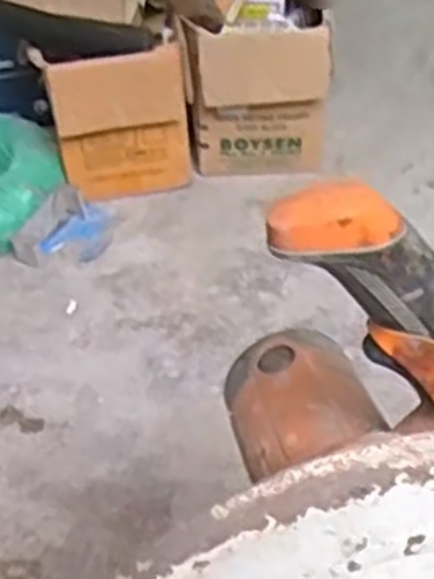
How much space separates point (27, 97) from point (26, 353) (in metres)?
0.698

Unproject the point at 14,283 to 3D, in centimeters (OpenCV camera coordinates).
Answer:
(-32.1, -0.7, 148.0)

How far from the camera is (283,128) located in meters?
1.667

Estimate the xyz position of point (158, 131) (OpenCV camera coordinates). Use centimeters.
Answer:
(-10.0, -26.6, 163.2)

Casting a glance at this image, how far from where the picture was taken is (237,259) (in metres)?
1.485

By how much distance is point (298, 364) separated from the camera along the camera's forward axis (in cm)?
65.0

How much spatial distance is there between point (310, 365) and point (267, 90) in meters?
1.049

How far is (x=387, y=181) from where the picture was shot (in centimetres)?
168.2

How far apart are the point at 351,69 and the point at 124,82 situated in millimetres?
662

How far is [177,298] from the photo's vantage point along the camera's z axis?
1453 millimetres

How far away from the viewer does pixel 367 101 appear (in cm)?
193.7

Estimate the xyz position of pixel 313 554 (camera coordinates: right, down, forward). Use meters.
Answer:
(0.044, 0.121, 0.412)

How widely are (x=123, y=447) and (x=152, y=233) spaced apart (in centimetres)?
51.1

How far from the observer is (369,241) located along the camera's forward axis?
1.405 ft

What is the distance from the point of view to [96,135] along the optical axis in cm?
160.8

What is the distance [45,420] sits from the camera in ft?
4.009

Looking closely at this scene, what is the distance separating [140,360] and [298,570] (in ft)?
3.035
